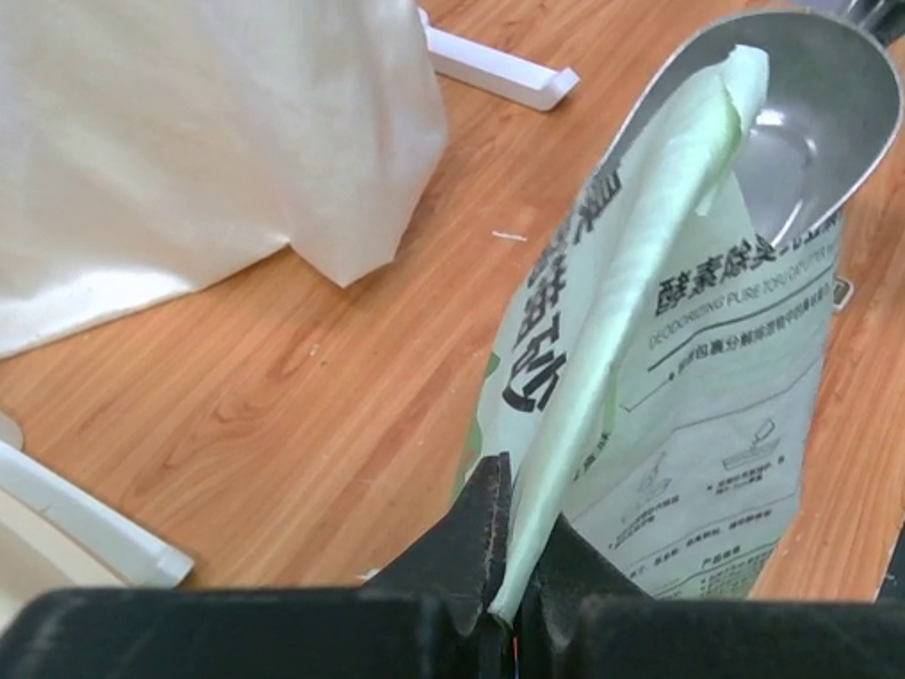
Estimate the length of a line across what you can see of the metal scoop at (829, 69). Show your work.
True size ≈ 6.6 cm
Edge pixels: (744, 12), (902, 119)
Size in pixels = √((902 − 744)² + (119 − 12)²) = 191 px
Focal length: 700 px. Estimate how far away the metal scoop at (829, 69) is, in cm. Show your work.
Depth = focal length × true size / size in pixels = 700 × 6.6 / 191 = 24.2 cm
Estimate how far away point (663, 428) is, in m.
0.195
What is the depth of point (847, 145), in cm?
23.7
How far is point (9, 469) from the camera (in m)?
0.390
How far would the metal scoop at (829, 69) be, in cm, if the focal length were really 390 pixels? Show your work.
Depth = focal length × true size / size in pixels = 390 × 6.6 / 191 = 13.5 cm
